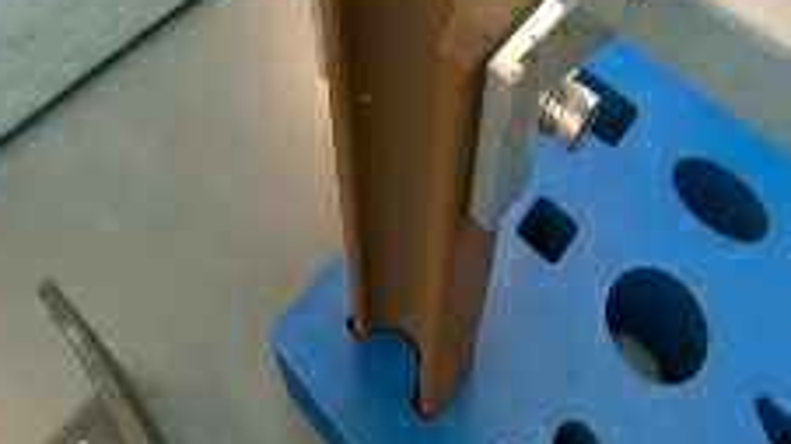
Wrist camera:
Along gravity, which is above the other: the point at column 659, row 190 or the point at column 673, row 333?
point at column 659, row 190

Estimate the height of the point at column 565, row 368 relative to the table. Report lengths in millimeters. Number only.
49

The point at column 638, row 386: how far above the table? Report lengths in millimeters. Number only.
49

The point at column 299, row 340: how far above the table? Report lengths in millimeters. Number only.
49

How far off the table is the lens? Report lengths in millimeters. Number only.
263

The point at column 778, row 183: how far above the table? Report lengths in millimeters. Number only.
49

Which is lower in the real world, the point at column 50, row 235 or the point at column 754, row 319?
point at column 50, row 235

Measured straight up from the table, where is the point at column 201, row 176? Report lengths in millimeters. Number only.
0

